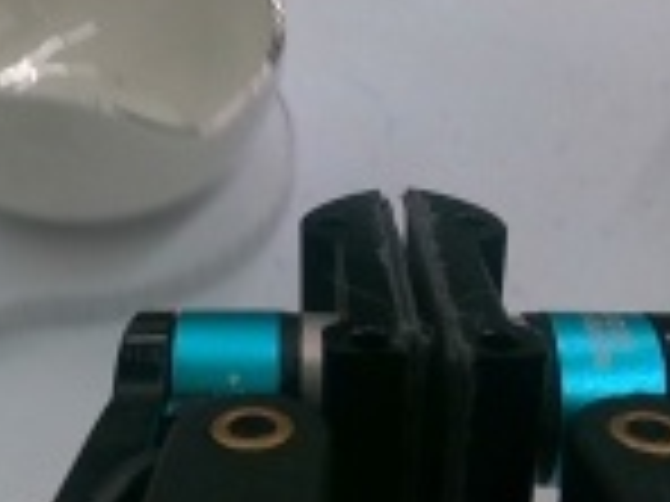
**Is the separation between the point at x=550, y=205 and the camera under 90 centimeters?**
Yes.

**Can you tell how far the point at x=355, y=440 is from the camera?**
Roughly 8.7 centimeters from the viewpoint.

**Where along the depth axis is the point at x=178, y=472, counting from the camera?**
Estimated at 6.9 centimeters.

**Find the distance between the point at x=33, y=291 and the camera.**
Close to 32.1 centimeters.

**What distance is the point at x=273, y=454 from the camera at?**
Somewhere near 7.2 centimeters.

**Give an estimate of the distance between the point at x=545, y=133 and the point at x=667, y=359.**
Roughly 35.1 centimeters in a straight line.

